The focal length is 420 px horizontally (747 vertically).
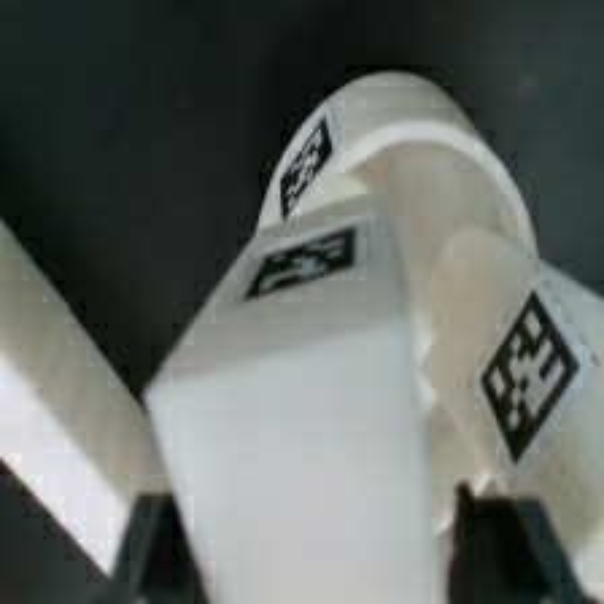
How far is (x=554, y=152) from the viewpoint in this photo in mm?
163

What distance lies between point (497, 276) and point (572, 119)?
61mm

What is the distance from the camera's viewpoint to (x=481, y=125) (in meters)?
0.157

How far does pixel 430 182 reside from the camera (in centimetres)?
15.2

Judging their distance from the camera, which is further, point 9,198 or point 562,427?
point 9,198

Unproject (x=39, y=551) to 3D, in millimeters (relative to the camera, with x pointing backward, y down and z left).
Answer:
(-192, 64, 120)

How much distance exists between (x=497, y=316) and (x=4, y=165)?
0.530ft

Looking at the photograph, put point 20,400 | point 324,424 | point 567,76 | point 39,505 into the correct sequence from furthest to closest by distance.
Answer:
point 39,505 → point 567,76 → point 20,400 → point 324,424

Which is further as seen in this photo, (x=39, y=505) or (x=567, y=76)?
(x=39, y=505)

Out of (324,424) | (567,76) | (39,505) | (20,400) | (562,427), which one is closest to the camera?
(324,424)

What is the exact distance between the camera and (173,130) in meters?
0.146

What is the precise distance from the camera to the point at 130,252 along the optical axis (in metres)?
0.157

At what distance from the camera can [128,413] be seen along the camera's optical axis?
0.167 meters

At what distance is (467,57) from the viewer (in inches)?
5.89

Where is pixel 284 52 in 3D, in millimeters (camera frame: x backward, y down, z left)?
(-143, -46, 7)

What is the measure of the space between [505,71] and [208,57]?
0.104 metres

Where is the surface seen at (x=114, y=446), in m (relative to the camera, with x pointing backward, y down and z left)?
(-0.157, 0.031, 0.070)

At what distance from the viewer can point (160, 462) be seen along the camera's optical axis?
0.173 metres

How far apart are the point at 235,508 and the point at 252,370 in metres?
0.016

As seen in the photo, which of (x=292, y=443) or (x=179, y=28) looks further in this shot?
(x=179, y=28)

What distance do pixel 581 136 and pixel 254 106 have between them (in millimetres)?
123

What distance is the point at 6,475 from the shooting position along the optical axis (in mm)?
179
